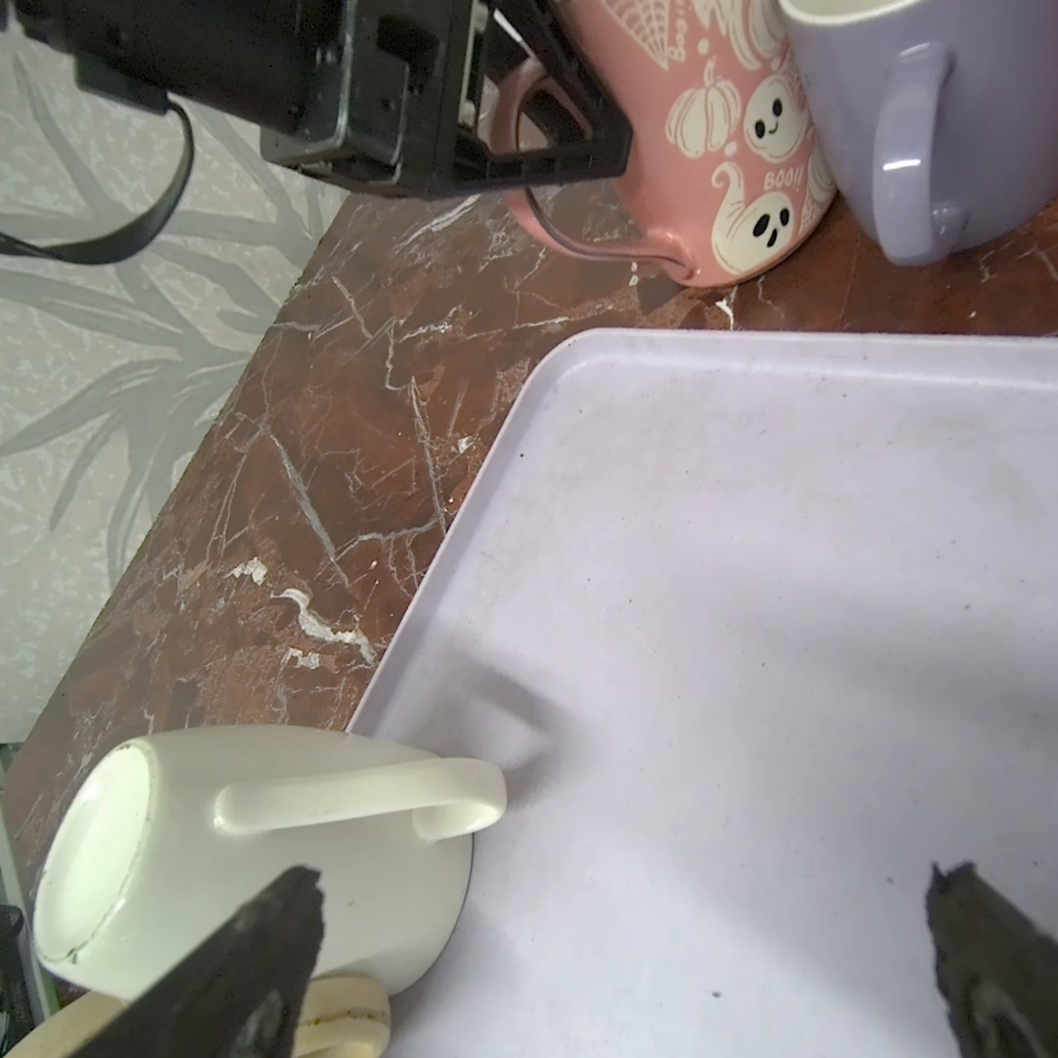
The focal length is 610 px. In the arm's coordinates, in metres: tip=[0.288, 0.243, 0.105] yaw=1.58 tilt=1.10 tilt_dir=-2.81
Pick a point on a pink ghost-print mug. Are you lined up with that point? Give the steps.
Pink ghost-print mug: pixel (750, 188)
Going straight down, the gripper lands at: (797, 911)
Offset right in the picture ≈ 0.031 m, after correcting for the viewing angle (in raw pixels, the point is left of the landing spot)
Offset up in the picture ≈ 0.223 m
Picture right, in the arm's axes = (cos(yaw), sin(yaw)) = (cos(1.58), sin(1.58)) = (-0.009, 1.000)
Picture up, in the arm's axes = (-sin(yaw), cos(yaw)) = (-1.000, -0.009)
Move = offset right × picture right + offset up × picture up = 0.031 × (-0.009, 1.000) + 0.223 × (-1.000, -0.009) = (-0.223, 0.029) m
Goal = tip + move = (0.288, 0.243) + (-0.223, 0.029) = (0.065, 0.272) m
Distance to move = √((-0.223)² + 0.029²) = 0.225 m
Lined up (within 0.02 m)? 0.225 ≥ 0.02, so no
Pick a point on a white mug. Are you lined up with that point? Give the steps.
White mug: pixel (223, 865)
Going straight down, the gripper lands at: (797, 911)
Offset right in the picture ≈ -0.125 m
Offset up in the picture ≈ 0.011 m
Picture right, in the arm's axes = (cos(yaw), sin(yaw)) = (cos(1.58), sin(1.58)) = (-0.009, 1.000)
Picture up, in the arm's axes = (-sin(yaw), cos(yaw)) = (-1.000, -0.009)
Move = offset right × picture right + offset up × picture up = -0.125 × (-0.009, 1.000) + 0.011 × (-1.000, -0.009) = (-0.010, -0.125) m
Goal = tip + move = (0.288, 0.243) + (-0.010, -0.125) = (0.278, 0.118) m
Distance to move = √((-0.010)² + (-0.125)²) = 0.125 m
Lined up (within 0.02 m)? 0.125 ≥ 0.02, so no
